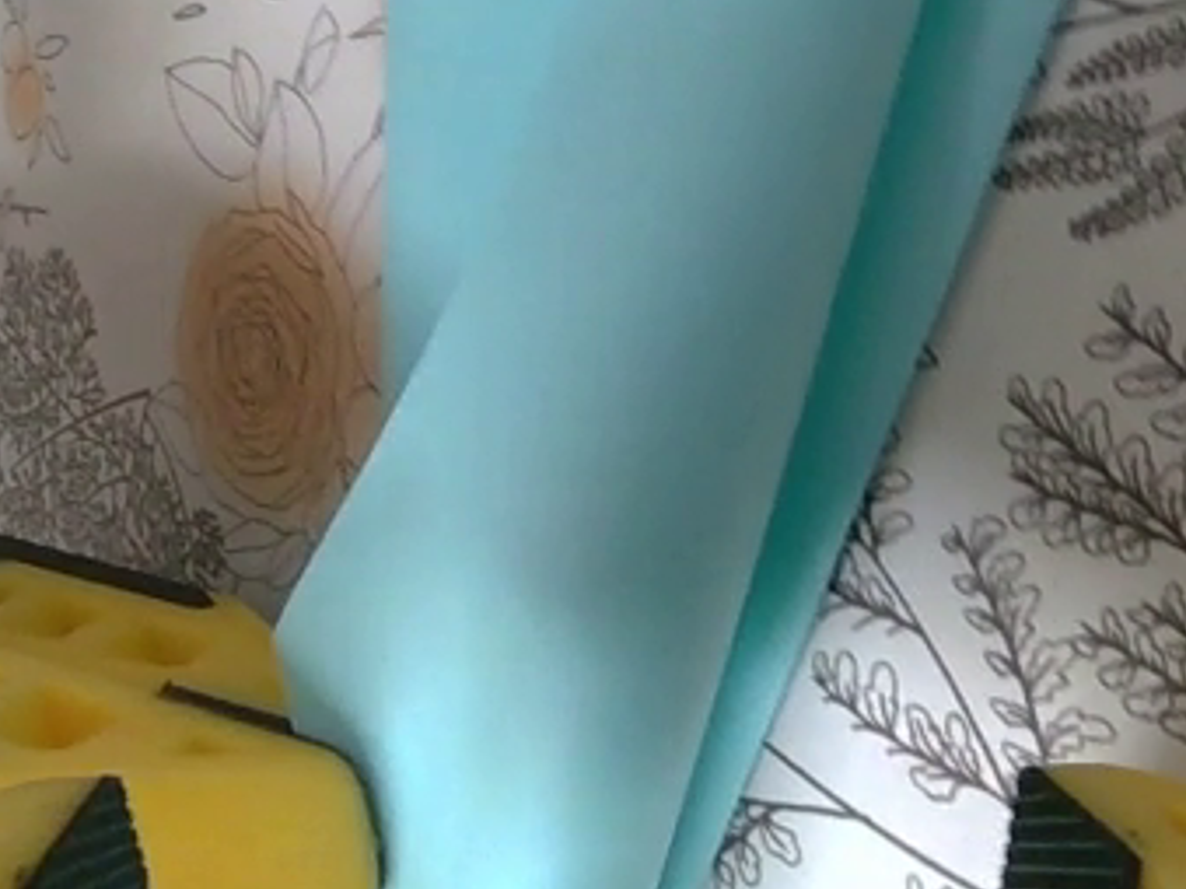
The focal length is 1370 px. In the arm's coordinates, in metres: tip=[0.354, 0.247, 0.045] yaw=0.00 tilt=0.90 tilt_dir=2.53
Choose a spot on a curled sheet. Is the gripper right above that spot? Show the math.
Curled sheet: at (715, 50)
Going straight down, the gripper lands at: (844, 735)
Gap right in the picture ≈ 0.003 m
Gap up in the picture ≈ 0.055 m
Picture right, in the arm's axes = (cos(yaw), sin(yaw)) = (cos(0.00), sin(0.00)) = (1.000, 0.000)
Picture up, in the arm's axes = (-sin(yaw), cos(yaw)) = (0.000, 1.000)
Move = gap right × picture right + gap up × picture up = 0.003 × (1.000, 0.000) + 0.055 × (0.000, 1.000) = (0.003, 0.055) m
Target = tip + move = (0.354, 0.247) + (0.003, 0.055) = (0.357, 0.302) m
Length of the move = √(0.003² + 0.055²) = 0.055 m
Lined up (within 0.02 m)? 0.055 ≥ 0.02, so no
